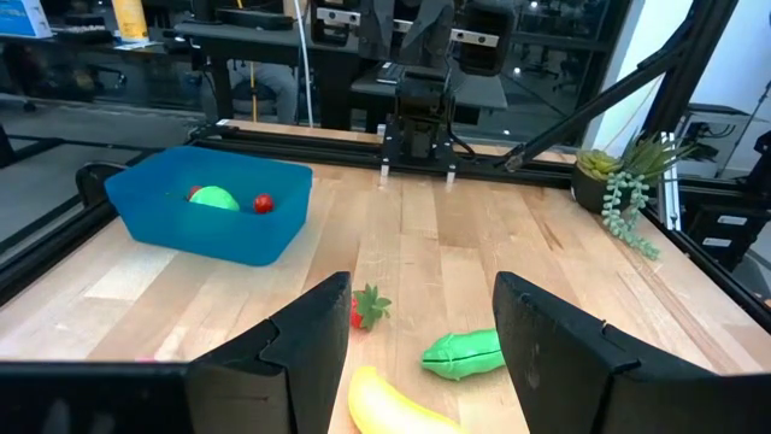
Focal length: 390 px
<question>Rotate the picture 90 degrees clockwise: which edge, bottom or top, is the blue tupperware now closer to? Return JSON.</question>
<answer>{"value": "top"}</answer>
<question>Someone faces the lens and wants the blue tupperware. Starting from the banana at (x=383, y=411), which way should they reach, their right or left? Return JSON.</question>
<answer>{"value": "right"}</answer>
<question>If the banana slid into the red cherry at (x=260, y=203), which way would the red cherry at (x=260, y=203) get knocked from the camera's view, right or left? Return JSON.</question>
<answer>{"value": "left"}</answer>
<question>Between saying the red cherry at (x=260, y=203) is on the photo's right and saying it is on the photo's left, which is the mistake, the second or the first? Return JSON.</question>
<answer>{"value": "the first"}</answer>
